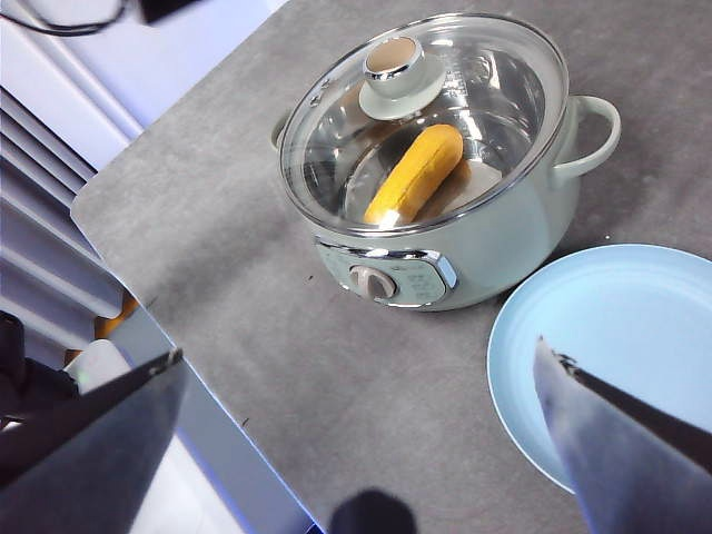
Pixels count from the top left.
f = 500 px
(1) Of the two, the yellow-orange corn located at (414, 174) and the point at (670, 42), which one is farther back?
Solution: It's the point at (670, 42).
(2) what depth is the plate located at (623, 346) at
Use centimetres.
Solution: It's roughly 38.2 cm from the lens.
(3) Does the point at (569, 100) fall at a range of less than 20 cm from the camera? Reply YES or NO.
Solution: NO
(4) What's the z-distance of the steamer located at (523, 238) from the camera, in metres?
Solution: The steamer located at (523, 238) sits about 0.380 m away.
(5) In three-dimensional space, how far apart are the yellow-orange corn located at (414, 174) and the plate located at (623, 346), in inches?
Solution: approx 8.5 in
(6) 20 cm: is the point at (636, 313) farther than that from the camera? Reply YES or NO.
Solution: YES
